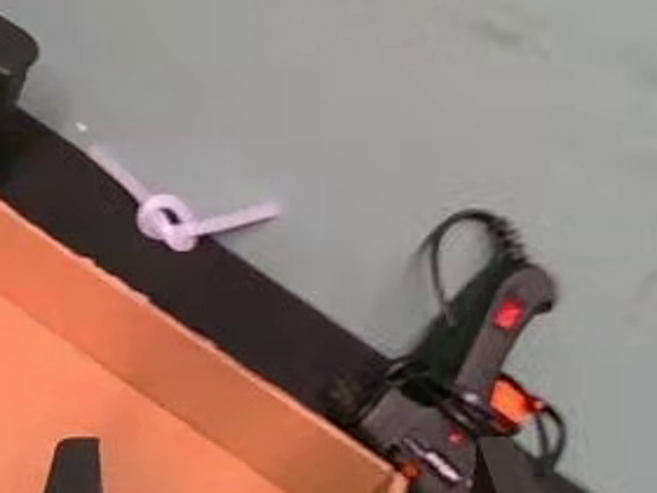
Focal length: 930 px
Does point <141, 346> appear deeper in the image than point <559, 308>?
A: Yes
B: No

B: No

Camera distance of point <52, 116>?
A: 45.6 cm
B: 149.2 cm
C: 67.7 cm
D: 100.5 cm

A: 45.6 cm

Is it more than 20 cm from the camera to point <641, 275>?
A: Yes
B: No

A: Yes

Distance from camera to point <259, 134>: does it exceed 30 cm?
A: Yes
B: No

A: Yes

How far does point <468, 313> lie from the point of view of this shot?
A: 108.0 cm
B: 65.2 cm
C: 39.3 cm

C: 39.3 cm

